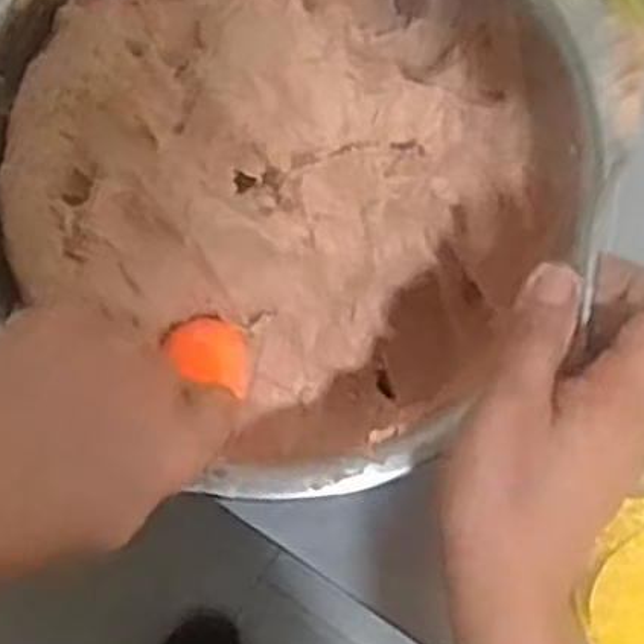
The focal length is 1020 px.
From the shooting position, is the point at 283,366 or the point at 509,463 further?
the point at 283,366

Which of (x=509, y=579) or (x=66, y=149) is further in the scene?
(x=66, y=149)

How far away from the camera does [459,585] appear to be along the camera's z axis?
0.354 meters

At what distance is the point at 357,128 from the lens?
0.414m

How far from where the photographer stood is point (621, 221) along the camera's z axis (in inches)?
23.84

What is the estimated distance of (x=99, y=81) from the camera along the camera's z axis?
0.407m

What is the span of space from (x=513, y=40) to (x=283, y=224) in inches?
6.11

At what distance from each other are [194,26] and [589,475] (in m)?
0.237

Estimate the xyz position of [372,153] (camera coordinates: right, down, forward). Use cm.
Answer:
(2.0, -6.9, 41.2)

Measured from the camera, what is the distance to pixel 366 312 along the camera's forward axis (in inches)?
18.65

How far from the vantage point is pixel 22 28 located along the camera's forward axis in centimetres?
45.3

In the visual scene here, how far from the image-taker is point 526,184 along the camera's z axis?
487mm

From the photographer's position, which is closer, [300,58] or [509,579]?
[509,579]

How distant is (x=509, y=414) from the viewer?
0.353 m

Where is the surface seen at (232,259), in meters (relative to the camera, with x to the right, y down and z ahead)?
(-0.037, -0.026, 0.412)

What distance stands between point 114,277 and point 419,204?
0.135 meters

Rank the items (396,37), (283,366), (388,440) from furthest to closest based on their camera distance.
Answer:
(396,37)
(283,366)
(388,440)

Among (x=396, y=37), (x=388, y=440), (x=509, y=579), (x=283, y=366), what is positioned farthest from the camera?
(x=396, y=37)

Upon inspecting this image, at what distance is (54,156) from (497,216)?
210 mm

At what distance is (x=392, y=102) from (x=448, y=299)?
0.107 metres

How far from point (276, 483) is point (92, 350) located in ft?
0.371

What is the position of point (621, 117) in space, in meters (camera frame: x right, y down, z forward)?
(0.106, -0.073, 0.362)

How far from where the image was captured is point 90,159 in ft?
1.342
